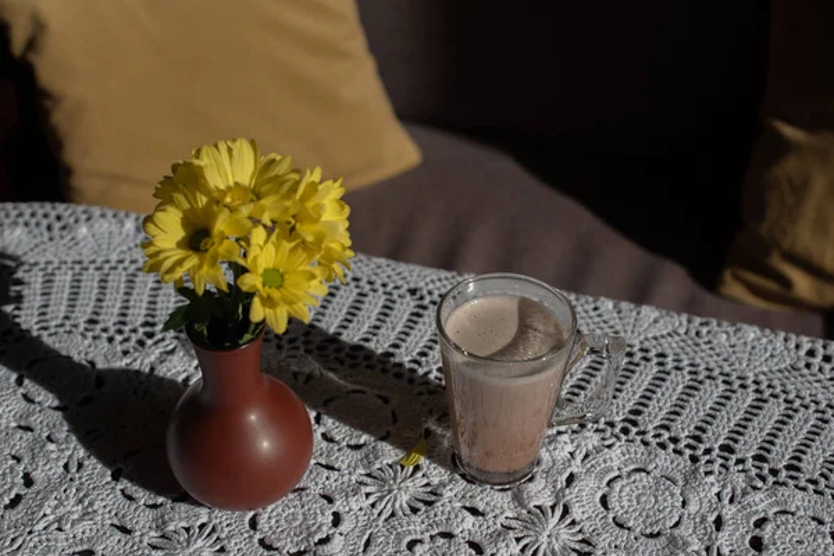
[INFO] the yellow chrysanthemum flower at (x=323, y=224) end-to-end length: 68 mm
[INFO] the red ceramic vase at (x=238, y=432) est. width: 99 mm
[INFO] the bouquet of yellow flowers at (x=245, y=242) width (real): 123 mm
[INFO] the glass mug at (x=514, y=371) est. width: 121 mm
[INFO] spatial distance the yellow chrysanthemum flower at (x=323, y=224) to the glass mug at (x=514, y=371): 187 mm
